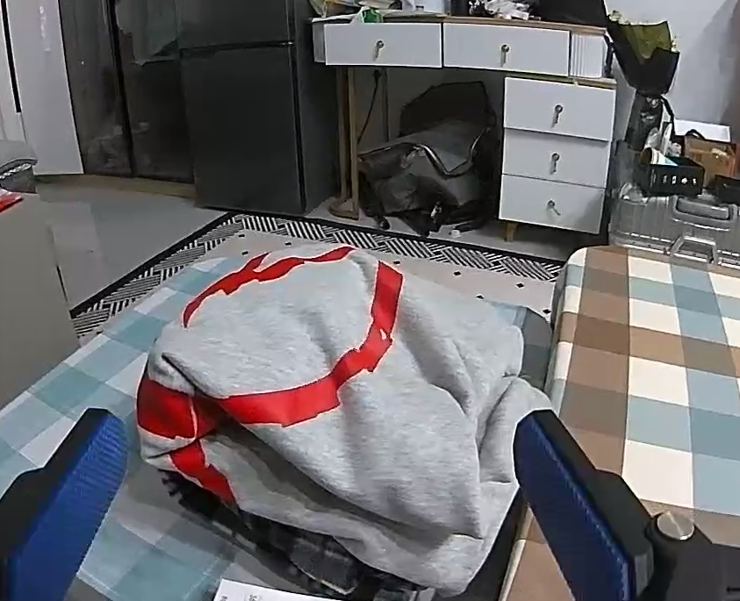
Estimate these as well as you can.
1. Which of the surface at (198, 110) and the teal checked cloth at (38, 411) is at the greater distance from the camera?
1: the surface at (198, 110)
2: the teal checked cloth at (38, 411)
1
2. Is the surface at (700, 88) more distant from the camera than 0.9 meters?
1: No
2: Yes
2
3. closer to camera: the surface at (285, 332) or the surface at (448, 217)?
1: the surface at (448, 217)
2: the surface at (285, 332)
2
